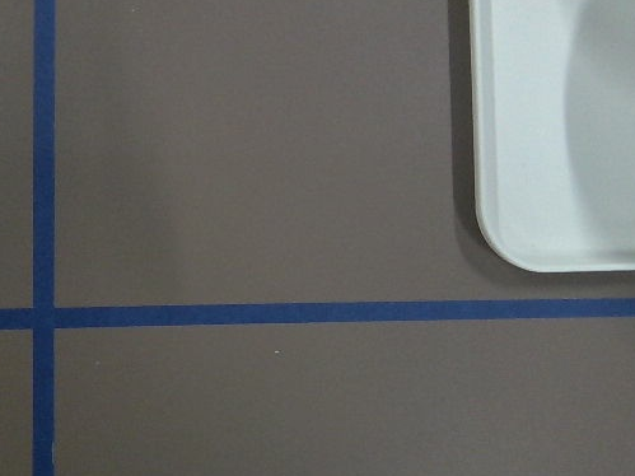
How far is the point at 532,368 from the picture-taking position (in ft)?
1.025

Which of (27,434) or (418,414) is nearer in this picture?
(27,434)

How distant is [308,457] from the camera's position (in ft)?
0.955

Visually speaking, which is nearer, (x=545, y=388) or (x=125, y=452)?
(x=125, y=452)

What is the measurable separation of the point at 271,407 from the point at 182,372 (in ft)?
0.156

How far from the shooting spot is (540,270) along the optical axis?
1.001 ft

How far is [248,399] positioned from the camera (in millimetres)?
289

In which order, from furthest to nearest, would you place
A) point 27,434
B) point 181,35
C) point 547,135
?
point 547,135, point 181,35, point 27,434

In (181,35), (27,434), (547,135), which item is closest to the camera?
(27,434)

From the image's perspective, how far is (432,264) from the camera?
0.308 metres

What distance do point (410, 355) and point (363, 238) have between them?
0.211 ft

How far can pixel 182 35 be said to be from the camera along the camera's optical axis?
29.8 centimetres

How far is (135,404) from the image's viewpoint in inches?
11.04

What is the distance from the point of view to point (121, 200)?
28.7 cm

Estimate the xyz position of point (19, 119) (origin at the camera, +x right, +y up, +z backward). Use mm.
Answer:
(-144, 58, -282)

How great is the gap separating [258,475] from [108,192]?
157 millimetres

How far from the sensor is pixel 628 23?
33.4 centimetres

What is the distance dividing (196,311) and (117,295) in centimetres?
3.9

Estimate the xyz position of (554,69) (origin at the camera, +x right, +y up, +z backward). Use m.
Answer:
(0.125, 0.089, -0.324)

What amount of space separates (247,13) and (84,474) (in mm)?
241

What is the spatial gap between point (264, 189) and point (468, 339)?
131 mm

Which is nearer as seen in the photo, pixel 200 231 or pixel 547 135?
pixel 200 231

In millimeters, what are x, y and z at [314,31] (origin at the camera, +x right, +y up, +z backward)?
(-1, 106, -308)
